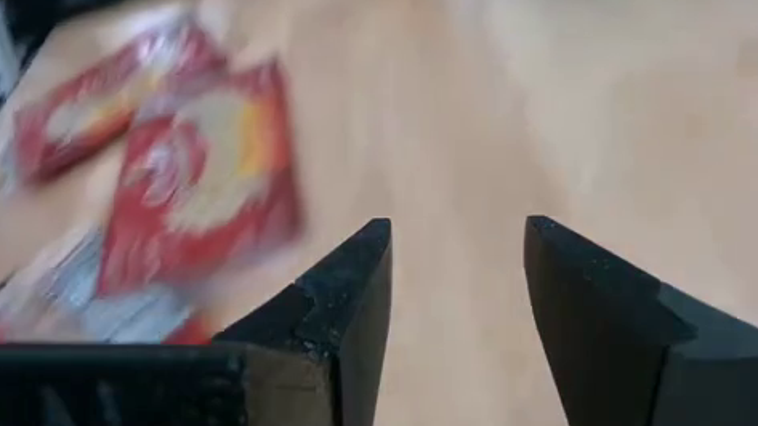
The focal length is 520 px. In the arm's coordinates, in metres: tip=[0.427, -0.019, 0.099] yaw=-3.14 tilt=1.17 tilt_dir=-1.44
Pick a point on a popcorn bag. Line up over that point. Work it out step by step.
Popcorn bag: pixel (45, 308)
Where the gripper would land: (524, 402)
Offset right in the picture ≈ -0.225 m
Offset up in the picture ≈ 0.059 m
Picture right, in the arm's axes = (cos(yaw), sin(yaw)) = (cos(-3.14), sin(-3.14)) = (-1.000, -0.002)
Picture up, in the arm's axes = (-sin(yaw), cos(yaw)) = (0.002, -1.000)
Move = offset right × picture right + offset up × picture up = -0.225 × (-1.000, -0.002) + 0.059 × (0.002, -1.000) = (0.225, -0.059) m
Goal = tip + move = (0.427, -0.019) + (0.225, -0.059) = (0.652, -0.078) m
Length of the move = √(0.225² + (-0.059)²) = 0.233 m
Lined up to begin with (within 0.02 m)? 0.233 ≥ 0.02, so no
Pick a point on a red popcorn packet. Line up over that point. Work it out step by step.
Red popcorn packet: pixel (205, 207)
Where the gripper would land: (524, 402)
Offset right in the picture ≈ -0.147 m
Offset up in the picture ≈ 0.105 m
Picture right, in the arm's axes = (cos(yaw), sin(yaw)) = (cos(-3.14), sin(-3.14)) = (-1.000, -0.002)
Picture up, in the arm's axes = (-sin(yaw), cos(yaw)) = (0.002, -1.000)
Move = offset right × picture right + offset up × picture up = -0.147 × (-1.000, -0.002) + 0.105 × (0.002, -1.000) = (0.147, -0.105) m
Goal = tip + move = (0.427, -0.019) + (0.147, -0.105) = (0.574, -0.124) m
Length of the move = √(0.147² + (-0.105)²) = 0.181 m
Lined up to begin with (within 0.02 m)? 0.181 ≥ 0.02, so no
